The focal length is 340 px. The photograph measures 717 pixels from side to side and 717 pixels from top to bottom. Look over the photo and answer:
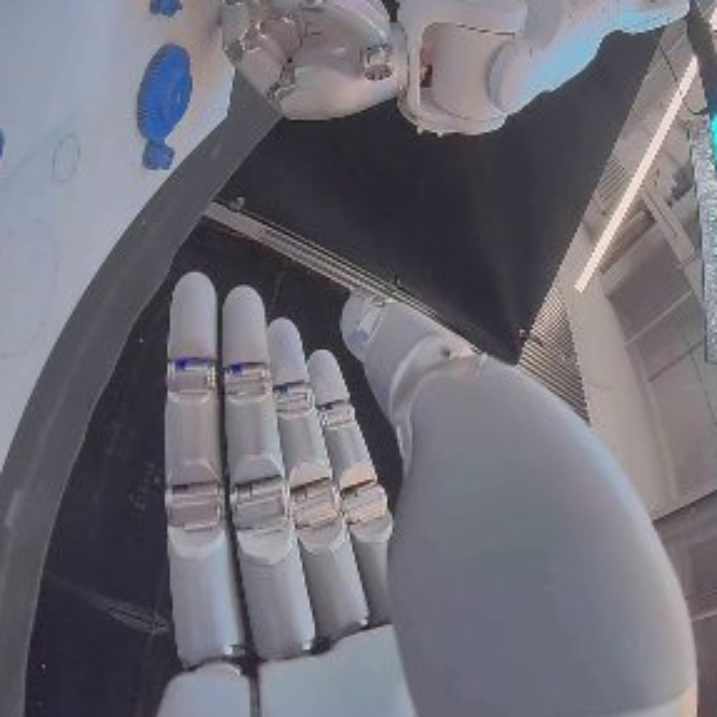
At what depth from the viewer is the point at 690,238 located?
1.687 meters

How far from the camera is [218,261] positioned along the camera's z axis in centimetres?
101.7

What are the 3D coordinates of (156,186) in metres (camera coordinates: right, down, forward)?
(-0.193, -0.131, 0.283)

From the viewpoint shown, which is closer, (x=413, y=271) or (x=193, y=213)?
(x=193, y=213)

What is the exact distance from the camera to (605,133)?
871 mm

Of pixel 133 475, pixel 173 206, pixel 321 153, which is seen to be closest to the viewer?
pixel 173 206

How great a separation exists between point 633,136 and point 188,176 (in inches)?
130.15

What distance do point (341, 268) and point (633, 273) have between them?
2552 millimetres

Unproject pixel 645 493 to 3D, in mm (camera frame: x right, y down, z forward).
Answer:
(1797, 645, 1526)

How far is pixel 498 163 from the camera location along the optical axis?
0.974 m

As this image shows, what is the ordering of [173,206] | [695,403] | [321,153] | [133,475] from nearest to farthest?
[173,206], [133,475], [321,153], [695,403]

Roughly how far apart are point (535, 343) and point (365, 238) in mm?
1046

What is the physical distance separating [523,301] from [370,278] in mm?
608

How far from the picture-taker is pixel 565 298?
6.505ft

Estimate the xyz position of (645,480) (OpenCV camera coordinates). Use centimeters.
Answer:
(183.0, 59.0, 156.8)

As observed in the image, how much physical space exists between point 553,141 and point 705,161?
0.633 meters

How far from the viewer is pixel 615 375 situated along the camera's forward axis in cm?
187.6

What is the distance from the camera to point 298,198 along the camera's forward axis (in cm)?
106.1

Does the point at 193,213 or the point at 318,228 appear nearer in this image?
the point at 193,213

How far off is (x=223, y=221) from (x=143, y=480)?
2.151 feet

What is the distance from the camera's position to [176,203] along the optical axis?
1.133 ft

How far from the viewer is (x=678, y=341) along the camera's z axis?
1753 millimetres

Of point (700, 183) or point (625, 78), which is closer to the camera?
point (700, 183)
